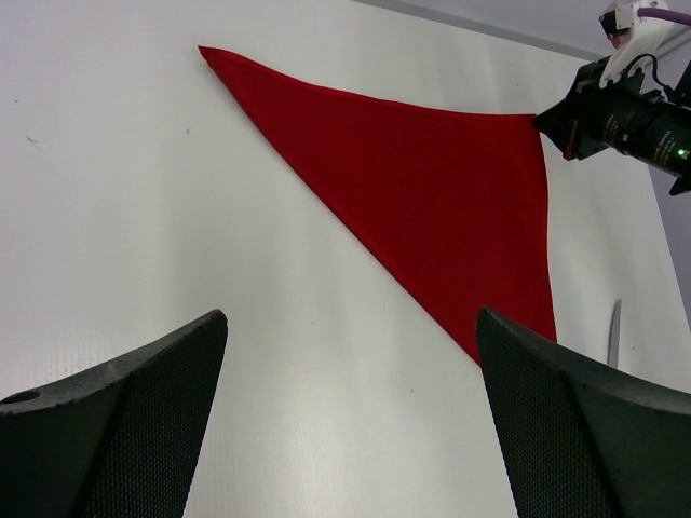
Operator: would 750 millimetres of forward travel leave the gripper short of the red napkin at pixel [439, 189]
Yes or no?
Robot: No
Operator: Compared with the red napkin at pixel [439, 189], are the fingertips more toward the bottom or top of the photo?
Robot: Bottom
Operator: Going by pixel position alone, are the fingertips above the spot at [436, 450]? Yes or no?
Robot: Yes
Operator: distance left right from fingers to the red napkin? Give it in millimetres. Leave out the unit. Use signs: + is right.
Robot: +116
